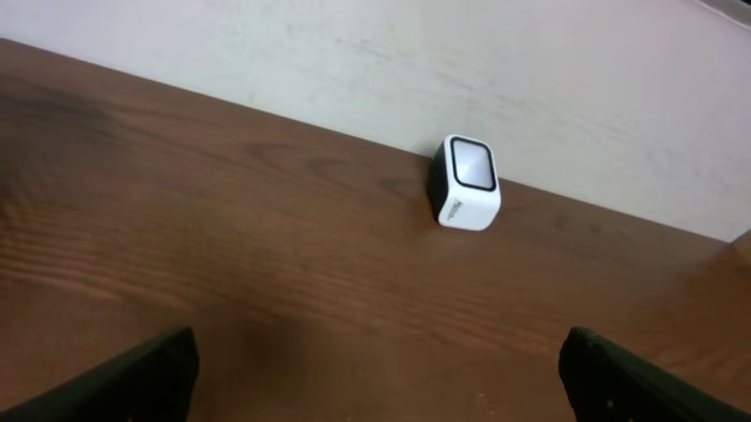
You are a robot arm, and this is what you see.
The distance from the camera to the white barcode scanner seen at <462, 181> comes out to 0.535 m.
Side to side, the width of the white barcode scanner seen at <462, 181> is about 0.102 m.
